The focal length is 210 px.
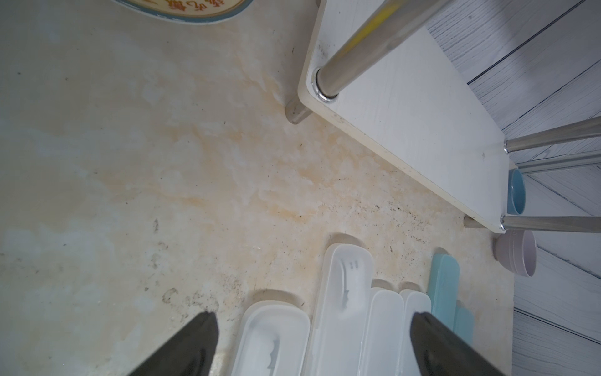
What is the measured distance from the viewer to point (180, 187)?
0.608 feet

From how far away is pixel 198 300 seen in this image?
0.617ft

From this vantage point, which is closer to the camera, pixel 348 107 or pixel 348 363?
pixel 348 107

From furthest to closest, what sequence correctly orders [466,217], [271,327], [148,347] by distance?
[466,217]
[271,327]
[148,347]

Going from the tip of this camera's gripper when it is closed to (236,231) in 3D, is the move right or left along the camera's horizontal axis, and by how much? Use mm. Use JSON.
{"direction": "left", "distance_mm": 71}

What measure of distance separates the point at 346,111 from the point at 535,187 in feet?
2.692

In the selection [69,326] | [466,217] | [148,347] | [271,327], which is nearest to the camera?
[69,326]

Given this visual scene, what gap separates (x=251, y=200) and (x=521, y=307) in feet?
2.774

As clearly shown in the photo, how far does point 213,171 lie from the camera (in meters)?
0.201

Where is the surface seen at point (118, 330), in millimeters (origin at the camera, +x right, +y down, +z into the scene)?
(-144, 92, 159)

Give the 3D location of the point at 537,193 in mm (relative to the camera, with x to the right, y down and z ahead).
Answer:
(717, -19, 655)

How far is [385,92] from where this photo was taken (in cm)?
24.3

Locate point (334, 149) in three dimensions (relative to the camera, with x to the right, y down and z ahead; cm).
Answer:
(3.6, -6.2, 28.2)

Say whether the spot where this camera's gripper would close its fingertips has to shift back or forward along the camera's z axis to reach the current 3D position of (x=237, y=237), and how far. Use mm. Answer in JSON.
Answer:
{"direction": "forward", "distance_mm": 114}

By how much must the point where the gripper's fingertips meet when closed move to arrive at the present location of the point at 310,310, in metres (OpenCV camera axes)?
(0.002, 0.073, 0.155)

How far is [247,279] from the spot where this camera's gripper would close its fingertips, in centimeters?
13.4

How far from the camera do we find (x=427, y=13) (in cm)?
11.7

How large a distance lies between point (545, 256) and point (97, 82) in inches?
38.90

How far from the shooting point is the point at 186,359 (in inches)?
2.85

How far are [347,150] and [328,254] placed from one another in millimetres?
135

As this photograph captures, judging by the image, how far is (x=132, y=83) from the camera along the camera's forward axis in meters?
0.171

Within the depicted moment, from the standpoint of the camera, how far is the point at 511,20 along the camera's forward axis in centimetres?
36.4

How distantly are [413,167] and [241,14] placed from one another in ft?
0.828

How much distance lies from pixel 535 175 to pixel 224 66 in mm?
934

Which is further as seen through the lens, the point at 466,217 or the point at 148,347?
the point at 466,217

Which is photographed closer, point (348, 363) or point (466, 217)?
point (348, 363)

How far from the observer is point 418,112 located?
27.6 centimetres
